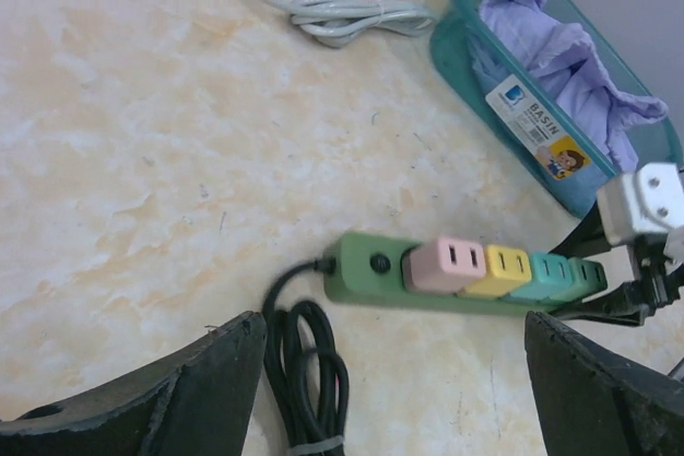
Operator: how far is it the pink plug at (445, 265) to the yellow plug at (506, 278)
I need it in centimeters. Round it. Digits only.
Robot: 5
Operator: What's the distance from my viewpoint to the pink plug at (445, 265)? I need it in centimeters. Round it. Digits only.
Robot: 30
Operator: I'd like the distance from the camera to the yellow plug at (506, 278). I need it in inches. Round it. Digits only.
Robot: 13
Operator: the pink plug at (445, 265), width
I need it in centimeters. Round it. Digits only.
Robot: 6
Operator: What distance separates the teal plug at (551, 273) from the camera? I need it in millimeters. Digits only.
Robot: 358
